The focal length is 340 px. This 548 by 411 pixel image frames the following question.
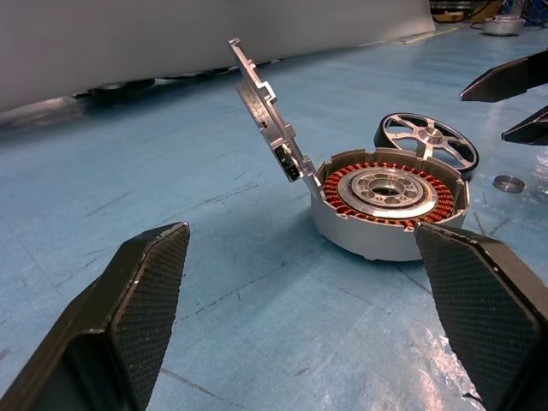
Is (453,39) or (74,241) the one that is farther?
(453,39)

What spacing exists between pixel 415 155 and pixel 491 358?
192 millimetres

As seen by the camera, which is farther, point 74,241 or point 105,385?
point 74,241

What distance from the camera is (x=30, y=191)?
0.285 m

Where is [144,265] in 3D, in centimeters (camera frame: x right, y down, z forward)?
(-2.8, 1.3, 7.3)

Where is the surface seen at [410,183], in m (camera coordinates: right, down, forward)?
(0.088, -0.015, 0.219)

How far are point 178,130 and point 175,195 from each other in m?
0.149

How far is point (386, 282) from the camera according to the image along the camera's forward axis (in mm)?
186

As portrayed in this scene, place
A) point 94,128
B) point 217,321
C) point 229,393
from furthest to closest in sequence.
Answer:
point 94,128 > point 217,321 > point 229,393

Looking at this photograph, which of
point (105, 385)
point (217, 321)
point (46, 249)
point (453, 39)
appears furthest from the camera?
point (453, 39)

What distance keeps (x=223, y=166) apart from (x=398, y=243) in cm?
18.2

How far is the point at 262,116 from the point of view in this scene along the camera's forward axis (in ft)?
0.529

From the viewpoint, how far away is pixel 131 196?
0.897 ft

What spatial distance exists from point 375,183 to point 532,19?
120.0 cm

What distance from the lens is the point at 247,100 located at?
0.164m

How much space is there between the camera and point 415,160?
23.9 centimetres

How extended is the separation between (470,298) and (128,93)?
549mm

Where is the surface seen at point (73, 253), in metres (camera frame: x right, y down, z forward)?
(-0.130, 0.030, 0.216)

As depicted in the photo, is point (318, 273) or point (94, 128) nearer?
point (318, 273)

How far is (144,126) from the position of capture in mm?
410

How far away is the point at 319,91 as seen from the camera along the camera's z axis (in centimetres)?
50.6

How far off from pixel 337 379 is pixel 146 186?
0.218 meters

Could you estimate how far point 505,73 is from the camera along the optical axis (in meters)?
0.267
